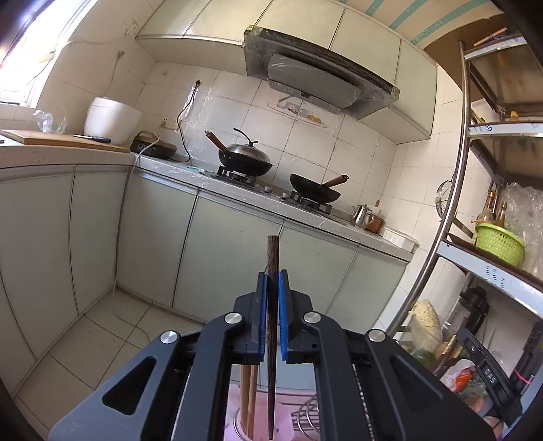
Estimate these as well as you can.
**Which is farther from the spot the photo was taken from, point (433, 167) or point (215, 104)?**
Point (215, 104).

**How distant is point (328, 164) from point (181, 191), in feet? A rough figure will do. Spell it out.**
Three feet.

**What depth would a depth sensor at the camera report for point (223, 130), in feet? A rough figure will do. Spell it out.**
Four feet.

